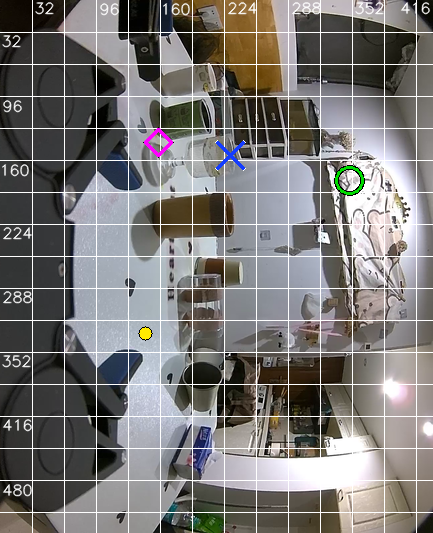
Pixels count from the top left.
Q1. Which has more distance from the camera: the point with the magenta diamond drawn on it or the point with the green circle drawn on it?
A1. Between the point with the green circle drawn on it and the point with the magenta diamond drawn on it, the greater distance from the camera belongs to the point with the green circle drawn on it.

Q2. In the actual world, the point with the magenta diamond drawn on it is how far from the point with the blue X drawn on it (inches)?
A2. A straight line from the point with the magenta diamond drawn on it to the point with the blue X drawn on it would be 5.3 in long.

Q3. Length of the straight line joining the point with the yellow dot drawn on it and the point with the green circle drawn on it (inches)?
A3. The vector from the point with the yellow dot drawn on it to the point with the green circle drawn on it has a length of 52.7 in.

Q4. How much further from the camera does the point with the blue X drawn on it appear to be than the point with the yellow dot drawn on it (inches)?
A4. The distance from the camera to the point with the blue X drawn on it exceeds that to the point with the yellow dot drawn on it by 2.4 in.

